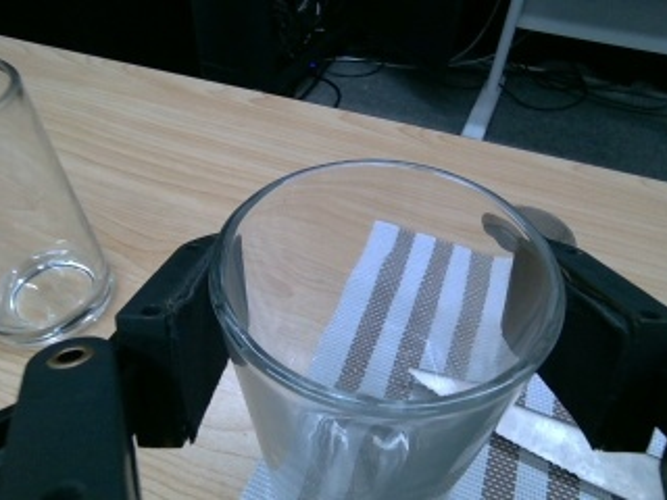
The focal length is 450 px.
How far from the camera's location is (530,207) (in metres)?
0.277

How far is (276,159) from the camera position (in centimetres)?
30.7

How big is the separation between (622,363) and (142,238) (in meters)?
0.241

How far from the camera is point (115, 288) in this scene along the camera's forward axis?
231 millimetres

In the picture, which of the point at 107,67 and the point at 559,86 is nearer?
the point at 107,67

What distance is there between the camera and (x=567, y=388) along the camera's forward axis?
3.28 inches

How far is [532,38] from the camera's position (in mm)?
1760

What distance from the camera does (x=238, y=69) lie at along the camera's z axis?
143.7cm

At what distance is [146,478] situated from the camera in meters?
0.170

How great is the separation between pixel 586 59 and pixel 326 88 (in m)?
1.015

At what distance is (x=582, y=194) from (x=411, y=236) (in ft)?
0.721

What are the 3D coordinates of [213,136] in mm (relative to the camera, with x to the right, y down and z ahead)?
(-86, -81, 324)

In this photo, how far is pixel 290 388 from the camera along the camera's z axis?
64mm

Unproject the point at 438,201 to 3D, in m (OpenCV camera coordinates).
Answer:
(0.025, -0.011, 0.105)

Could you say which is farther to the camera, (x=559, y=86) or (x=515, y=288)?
(x=559, y=86)

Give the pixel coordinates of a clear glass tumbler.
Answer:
(386, 344)

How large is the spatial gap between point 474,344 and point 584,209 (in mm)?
208

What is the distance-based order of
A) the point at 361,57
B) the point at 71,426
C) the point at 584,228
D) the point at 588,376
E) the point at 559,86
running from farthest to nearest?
1. the point at 361,57
2. the point at 559,86
3. the point at 584,228
4. the point at 588,376
5. the point at 71,426
